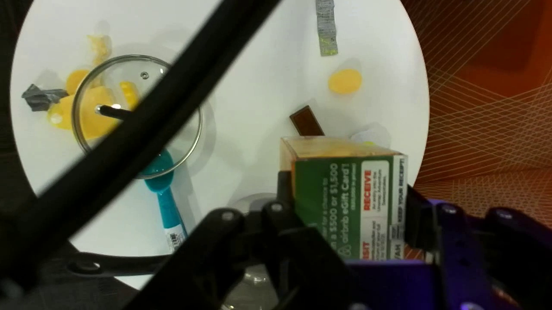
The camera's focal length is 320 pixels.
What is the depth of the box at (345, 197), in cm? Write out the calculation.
Physical size ≈ 4.9 cm
Edges: (294, 196), (405, 200)
Size in pixels = √((405 - 294)² + (200 - 196)²) = 111 px
Distance = focal length × physical size / size in pixels = 320 × 4.9 / 111 = 14.1 cm
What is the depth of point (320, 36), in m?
0.45
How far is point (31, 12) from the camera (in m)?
0.41
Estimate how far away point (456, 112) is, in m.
0.79
